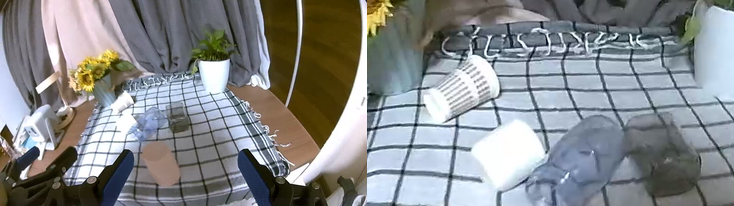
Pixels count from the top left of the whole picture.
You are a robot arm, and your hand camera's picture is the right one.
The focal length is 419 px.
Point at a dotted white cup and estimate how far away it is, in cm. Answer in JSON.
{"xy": [463, 87], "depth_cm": 57.4}
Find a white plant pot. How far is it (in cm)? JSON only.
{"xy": [731, 56], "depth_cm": 57.0}
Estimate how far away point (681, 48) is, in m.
0.73
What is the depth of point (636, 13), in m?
0.71
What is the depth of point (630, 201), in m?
0.45
